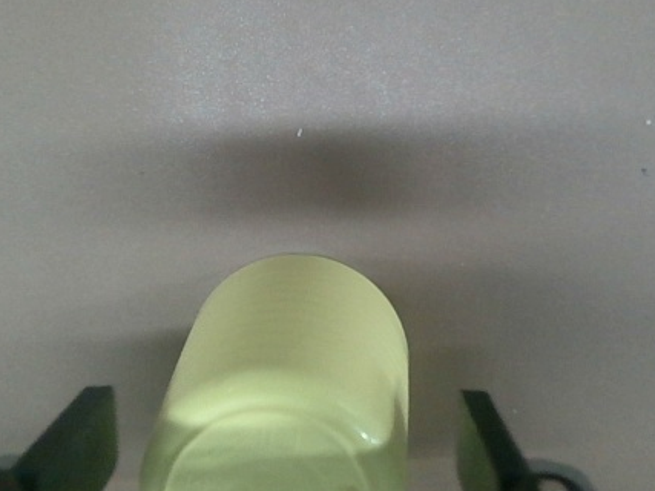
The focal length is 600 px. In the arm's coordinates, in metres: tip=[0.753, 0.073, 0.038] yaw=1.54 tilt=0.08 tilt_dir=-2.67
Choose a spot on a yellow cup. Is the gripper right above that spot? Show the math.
Yellow cup: at (275, 456)
Where the gripper would land: (293, 405)
Offset right in the picture: about 0.001 m
Offset up in the picture: about 0.007 m (measured parallel to the ground, though from here the point appears below the landing spot)
Picture right, in the arm's axes = (cos(yaw), sin(yaw)) = (cos(1.54), sin(1.54)) = (0.031, 1.000)
Picture up, in the arm's axes = (-sin(yaw), cos(yaw)) = (-1.000, 0.031)
Move = offset right * picture right + offset up * picture up = 0.001 * (0.031, 1.000) + 0.007 * (-1.000, 0.031) = (-0.007, 0.001) m
New position = tip + move = (0.753, 0.073) + (-0.007, 0.001) = (0.746, 0.074) m
Distance to move = sqrt((-0.007)^2 + 0.001^2) = 0.007 m
Lined up (within 0.02 m)? 0.007 < 0.02, so yes
